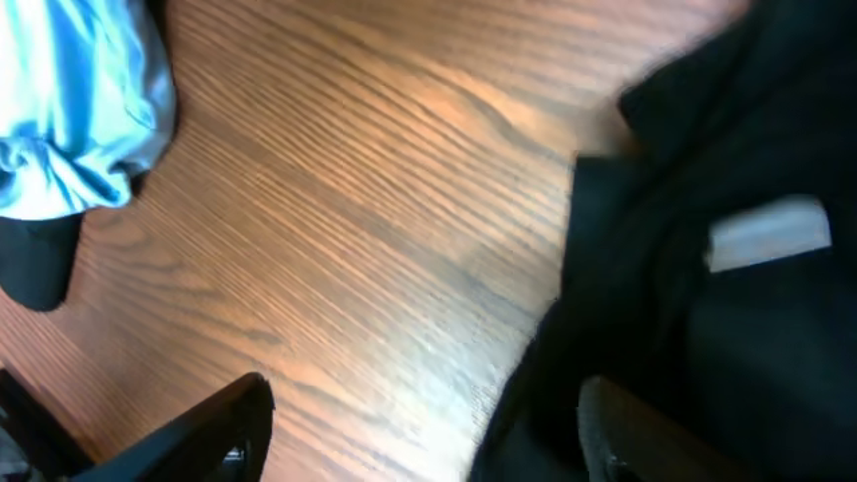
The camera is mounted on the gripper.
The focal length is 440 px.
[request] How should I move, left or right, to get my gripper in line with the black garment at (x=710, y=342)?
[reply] right
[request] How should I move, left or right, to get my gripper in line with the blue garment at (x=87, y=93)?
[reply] left
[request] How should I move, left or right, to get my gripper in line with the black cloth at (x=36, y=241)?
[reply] left
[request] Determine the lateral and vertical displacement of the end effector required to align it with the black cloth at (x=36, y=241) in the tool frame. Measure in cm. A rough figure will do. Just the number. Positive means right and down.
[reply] [-27, 5]
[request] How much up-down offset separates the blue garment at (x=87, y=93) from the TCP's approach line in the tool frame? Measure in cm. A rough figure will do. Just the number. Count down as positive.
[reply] -4
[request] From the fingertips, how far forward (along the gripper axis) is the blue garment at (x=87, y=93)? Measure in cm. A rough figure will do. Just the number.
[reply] 20
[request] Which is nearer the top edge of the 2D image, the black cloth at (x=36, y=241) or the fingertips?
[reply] the black cloth at (x=36, y=241)
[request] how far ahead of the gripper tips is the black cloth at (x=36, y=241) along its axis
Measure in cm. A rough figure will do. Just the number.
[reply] 20
